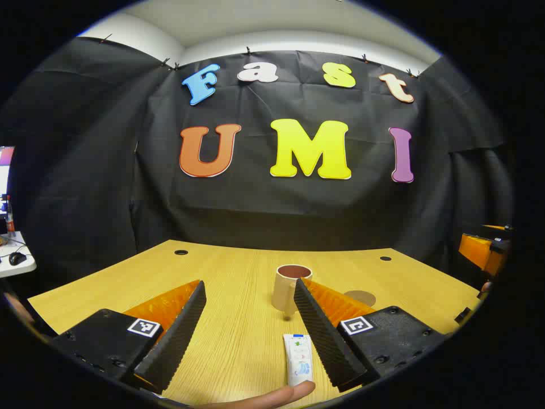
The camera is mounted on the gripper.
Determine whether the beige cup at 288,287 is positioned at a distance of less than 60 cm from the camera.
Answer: yes
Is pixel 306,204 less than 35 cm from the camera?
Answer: no
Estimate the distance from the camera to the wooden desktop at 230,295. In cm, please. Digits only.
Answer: 35.6
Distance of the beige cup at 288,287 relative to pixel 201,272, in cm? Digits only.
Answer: 27.7
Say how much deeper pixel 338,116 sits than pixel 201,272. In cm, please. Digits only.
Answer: 25.5
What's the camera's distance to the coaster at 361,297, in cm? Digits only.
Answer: 34.6
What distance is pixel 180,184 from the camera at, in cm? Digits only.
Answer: 71.3
